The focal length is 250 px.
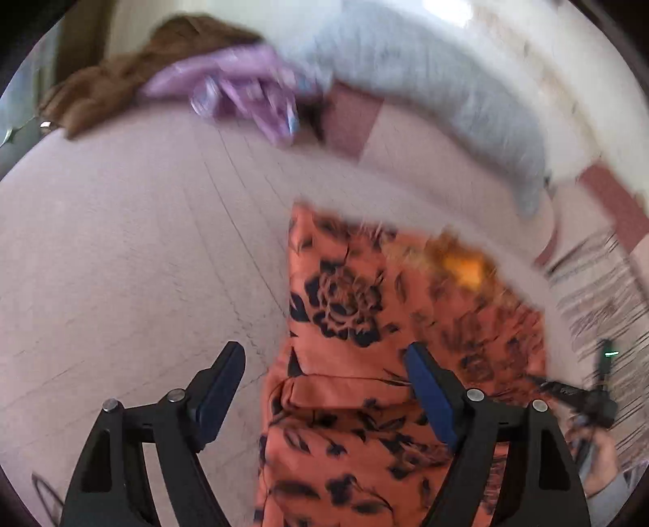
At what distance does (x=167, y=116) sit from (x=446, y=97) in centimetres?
44.8

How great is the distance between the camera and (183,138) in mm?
256

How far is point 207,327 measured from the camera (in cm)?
15.5

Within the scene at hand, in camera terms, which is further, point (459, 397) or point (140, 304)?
point (140, 304)

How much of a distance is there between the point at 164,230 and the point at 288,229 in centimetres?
11.7

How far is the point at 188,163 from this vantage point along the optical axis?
23.5 centimetres

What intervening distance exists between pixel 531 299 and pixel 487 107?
1.320ft

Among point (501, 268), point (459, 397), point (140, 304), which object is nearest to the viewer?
point (459, 397)

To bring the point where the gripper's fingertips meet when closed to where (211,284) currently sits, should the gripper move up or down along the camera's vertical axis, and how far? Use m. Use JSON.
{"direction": "up", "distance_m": 0.028}

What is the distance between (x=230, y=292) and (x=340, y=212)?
6.61 inches

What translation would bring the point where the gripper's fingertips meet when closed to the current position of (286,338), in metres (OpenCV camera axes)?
(-0.025, 0.011, 0.044)

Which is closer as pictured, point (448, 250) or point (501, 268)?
point (448, 250)

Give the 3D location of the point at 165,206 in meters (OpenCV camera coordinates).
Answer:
(-0.147, -0.064, 0.193)

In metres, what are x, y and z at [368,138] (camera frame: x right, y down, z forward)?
(0.085, -0.251, 0.404)

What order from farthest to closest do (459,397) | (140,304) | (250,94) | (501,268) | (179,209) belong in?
(501,268) > (250,94) > (179,209) > (140,304) > (459,397)

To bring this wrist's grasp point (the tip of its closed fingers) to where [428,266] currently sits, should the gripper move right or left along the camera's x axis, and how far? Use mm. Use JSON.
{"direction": "right", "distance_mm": 120}

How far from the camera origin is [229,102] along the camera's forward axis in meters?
0.29

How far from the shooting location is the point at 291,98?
302 millimetres

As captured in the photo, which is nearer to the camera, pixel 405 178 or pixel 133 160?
pixel 133 160

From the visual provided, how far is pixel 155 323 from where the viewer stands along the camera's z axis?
14.0 centimetres

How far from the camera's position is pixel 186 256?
0.583 ft

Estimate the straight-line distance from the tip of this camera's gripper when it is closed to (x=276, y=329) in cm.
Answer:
5.6

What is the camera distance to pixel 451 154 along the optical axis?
1.298 feet

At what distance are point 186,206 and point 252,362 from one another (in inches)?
6.05

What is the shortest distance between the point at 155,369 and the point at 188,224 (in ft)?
0.41

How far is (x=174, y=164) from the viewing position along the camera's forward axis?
22.6 centimetres

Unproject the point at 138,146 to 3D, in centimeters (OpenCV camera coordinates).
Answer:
(-23.2, -16.2, 22.0)
